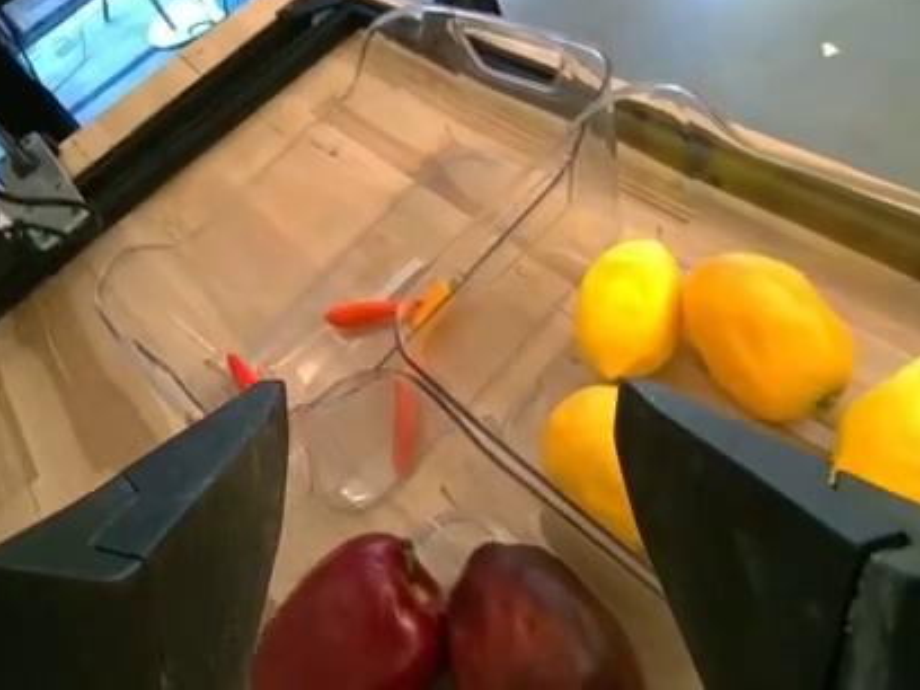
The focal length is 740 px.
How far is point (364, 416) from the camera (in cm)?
40.5
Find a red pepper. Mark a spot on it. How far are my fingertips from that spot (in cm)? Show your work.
Where the fingertips would meet: pixel (469, 411), depth ≈ 10.9 cm
Red pepper: pixel (355, 625), depth ≈ 26.8 cm
Forward = object depth − fingertip depth = 26.8 − 10.9 = 15.9 cm
Right of the fingertips ≈ -2.6 cm
Down from the fingertips ≈ 10.6 cm
Straight-line distance = √(forward² + right² + down²) = √(15.9² + (-2.6)² + 10.6²) = 19.3 cm
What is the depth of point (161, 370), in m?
0.485
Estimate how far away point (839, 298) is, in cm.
34.4
